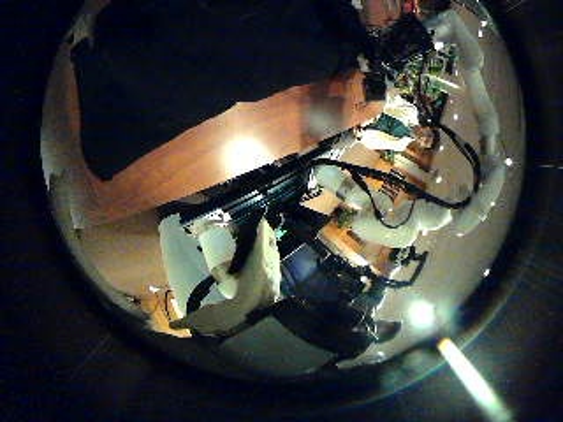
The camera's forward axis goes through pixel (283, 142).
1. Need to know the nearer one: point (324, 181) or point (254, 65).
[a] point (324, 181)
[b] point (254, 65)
b
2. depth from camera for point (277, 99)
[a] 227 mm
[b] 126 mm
a
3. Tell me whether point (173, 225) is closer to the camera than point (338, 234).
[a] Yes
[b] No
a
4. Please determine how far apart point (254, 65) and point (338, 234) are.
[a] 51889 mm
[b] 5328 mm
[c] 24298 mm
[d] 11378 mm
b
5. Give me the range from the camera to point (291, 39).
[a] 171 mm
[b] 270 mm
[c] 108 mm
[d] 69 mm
a
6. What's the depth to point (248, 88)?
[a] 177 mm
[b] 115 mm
a
